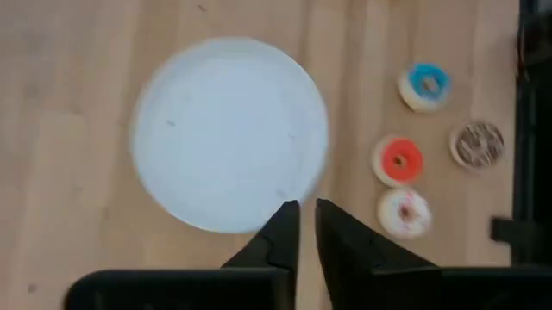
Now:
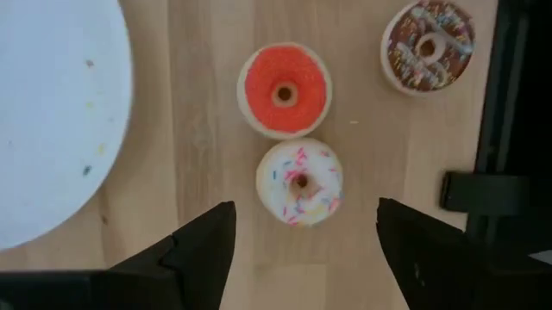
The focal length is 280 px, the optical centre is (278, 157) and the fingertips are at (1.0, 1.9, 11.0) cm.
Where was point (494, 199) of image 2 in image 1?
[527, 237]
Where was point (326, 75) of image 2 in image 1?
[421, 153]
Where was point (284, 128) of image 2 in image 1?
[399, 179]
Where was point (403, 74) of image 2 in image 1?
[465, 157]
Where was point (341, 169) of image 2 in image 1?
[429, 206]
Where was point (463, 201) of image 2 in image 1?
[506, 236]
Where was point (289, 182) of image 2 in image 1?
[401, 211]
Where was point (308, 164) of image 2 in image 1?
[413, 201]
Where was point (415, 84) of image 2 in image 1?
[472, 163]
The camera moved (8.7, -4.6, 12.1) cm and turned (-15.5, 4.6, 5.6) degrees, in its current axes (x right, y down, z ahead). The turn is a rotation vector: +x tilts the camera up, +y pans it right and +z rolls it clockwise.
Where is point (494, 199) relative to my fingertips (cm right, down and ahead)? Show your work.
In image 1: (527, 237)
Lens distortion: small
Corrected for the turn = (527, 237) rotated by (15.5, -4.6, -5.6) degrees = (486, 136)
Parallax in y = 136 - 199 = -63 px
Pixels from centre = 136 - 157 = -21 px
Depth = (focal length * move down - pixels from centre * move ahead) / parallax = (280 * (-4.6) - (-21) * 12.1) / (-63) = (-1288 - (-254.1)) / (-63) = -1033.9 / (-63) = 16.4 cm
Right of the camera: about 12.8 cm
Down from the camera: about 2.5 cm
From the fingertips = (right, down, depth) - fingertips = (12.8, 2.5, 16.4) - (1.0, 1.9, 11.0) = (11.8, 0.6, 5.4) cm
Between the fingers? no
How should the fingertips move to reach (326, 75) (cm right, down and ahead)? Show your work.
In image 1: (421, 153)
Lens distortion: small
Corrected for the turn = (421, 153) rotated by (15.5, -4.6, -5.6) degrees = (395, 63)
Parallax in x = 395 - 326 = 69 px
Pixels from centre = 395 - 278 = 117 px
Depth = (focal length * move right - pixels from centre * move ahead) / parallax = (280 * 8.7 - 117 * 12.1) / 69 = (2436 - 1415.7) / 69 = 1020.3 / 69 = 14.8 cm
Right of the camera = (x - centre x) * depth / focal length = (326 - 278) * 14.8 / 280 = 2.5 cm
Down from the camera = (y - centre y) * depth / focal length = (75 - 157) * 14.8 / 280 = -4.3 cm
From the fingertips = (right, down, depth) - fingertips = (2.5, -4.3, 14.8) - (1.0, 1.9, 11.0) = (1.5, -6.2, 3.8) cm
Between the fingers? no
